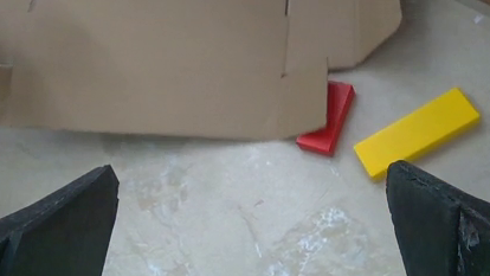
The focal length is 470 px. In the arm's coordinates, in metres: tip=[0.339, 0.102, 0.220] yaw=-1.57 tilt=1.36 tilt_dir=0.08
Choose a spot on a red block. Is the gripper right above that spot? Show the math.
Red block: at (320, 142)
Going straight down, the gripper lands at: (353, 263)
Offset right in the image ≈ -0.014 m
Offset up in the image ≈ 0.088 m
Image right, in the arm's axes = (cos(yaw), sin(yaw)) = (cos(-1.57), sin(-1.57)) = (0.001, -1.000)
Image up, in the arm's axes = (-sin(yaw), cos(yaw)) = (1.000, 0.001)
Move = offset right × image right + offset up × image up = -0.014 × (0.001, -1.000) + 0.088 × (1.000, 0.001) = (0.088, 0.014) m
Goal = tip + move = (0.339, 0.102) + (0.088, 0.014) = (0.427, 0.116) m
Length of the move = √(0.088² + 0.014²) = 0.089 m
Lined up (within 0.02 m)? 0.089 ≥ 0.02, so no
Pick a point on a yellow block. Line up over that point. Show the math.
Yellow block: at (444, 119)
Going straight down, the gripper lands at: (353, 263)
Offset right in the image ≈ 0.077 m
Offset up in the image ≈ 0.092 m
Image right, in the arm's axes = (cos(yaw), sin(yaw)) = (cos(-1.57), sin(-1.57)) = (0.001, -1.000)
Image up, in the arm's axes = (-sin(yaw), cos(yaw)) = (1.000, 0.001)
Move = offset right × image right + offset up × image up = 0.077 × (0.001, -1.000) + 0.092 × (1.000, 0.001) = (0.092, -0.077) m
Goal = tip + move = (0.339, 0.102) + (0.092, -0.077) = (0.431, 0.025) m
Length of the move = √(0.092² + (-0.077)²) = 0.120 m
Lined up before moving (within 0.02 m)? 0.120 ≥ 0.02, so no
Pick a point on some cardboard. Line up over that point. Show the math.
Cardboard: at (184, 6)
Going straight down, the gripper lands at: (353, 263)
Offset right in the image ≈ -0.144 m
Offset up in the image ≈ 0.260 m
Image right, in the arm's axes = (cos(yaw), sin(yaw)) = (cos(-1.57), sin(-1.57)) = (0.001, -1.000)
Image up, in the arm's axes = (-sin(yaw), cos(yaw)) = (1.000, 0.001)
Move = offset right × image right + offset up × image up = -0.144 × (0.001, -1.000) + 0.260 × (1.000, 0.001) = (0.260, 0.144) m
Goal = tip + move = (0.339, 0.102) + (0.260, 0.144) = (0.599, 0.246) m
Length of the move = √(0.260² + 0.144²) = 0.297 m
Lined up before moving (within 0.02 m)? 0.297 ≥ 0.02, so no
